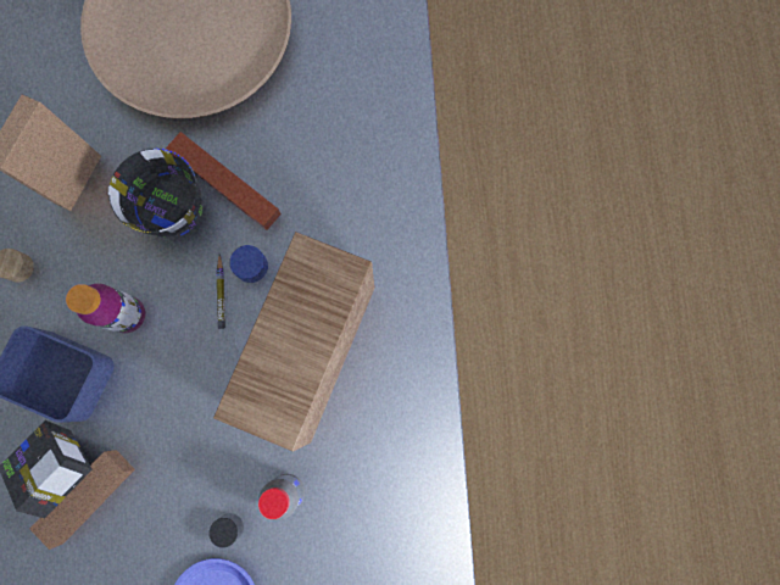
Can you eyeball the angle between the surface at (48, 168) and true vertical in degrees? 0
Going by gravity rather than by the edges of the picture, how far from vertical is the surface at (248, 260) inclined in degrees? 90
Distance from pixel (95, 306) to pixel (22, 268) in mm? 172
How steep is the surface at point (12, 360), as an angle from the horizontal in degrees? 90
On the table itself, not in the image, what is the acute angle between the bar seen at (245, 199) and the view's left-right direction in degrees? 39
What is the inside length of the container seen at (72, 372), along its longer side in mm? 98
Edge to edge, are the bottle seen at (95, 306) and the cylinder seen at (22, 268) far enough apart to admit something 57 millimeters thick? Yes
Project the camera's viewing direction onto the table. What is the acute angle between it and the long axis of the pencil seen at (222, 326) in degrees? 5
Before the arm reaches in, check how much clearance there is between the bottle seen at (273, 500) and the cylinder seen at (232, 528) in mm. 39
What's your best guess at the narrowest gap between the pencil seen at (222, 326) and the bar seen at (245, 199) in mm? 58
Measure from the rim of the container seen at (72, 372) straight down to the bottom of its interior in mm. 48
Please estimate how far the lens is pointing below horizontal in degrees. 80
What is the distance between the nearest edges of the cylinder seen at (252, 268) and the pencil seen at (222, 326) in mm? 12
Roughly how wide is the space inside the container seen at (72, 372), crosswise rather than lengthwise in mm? 78
